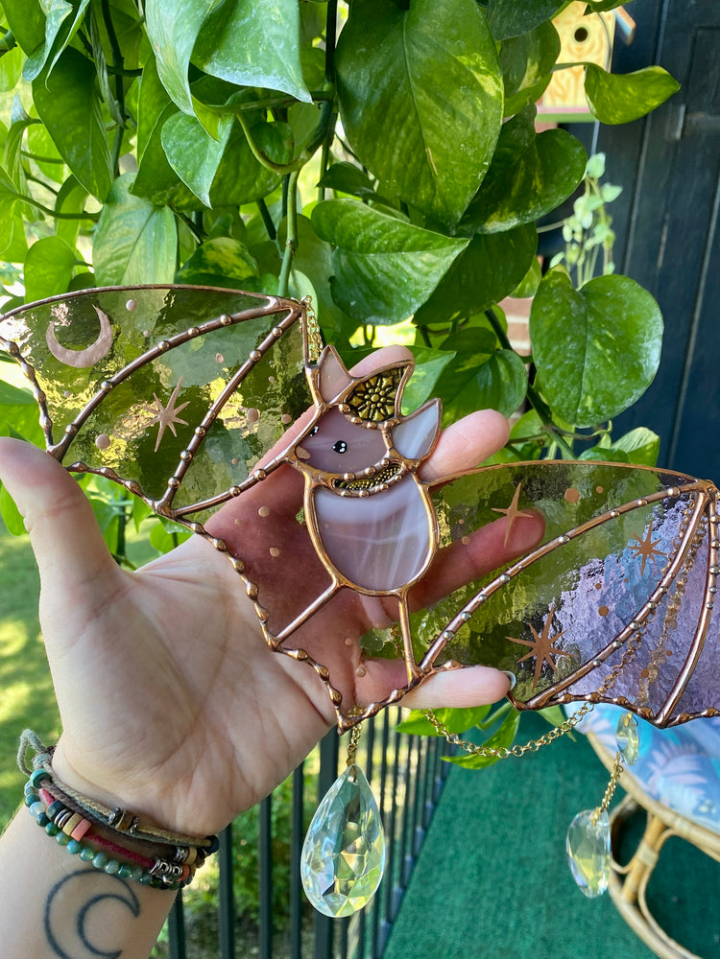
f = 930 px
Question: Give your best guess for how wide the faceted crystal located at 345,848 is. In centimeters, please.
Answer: 2.5

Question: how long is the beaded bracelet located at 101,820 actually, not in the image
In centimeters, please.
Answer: 6.0

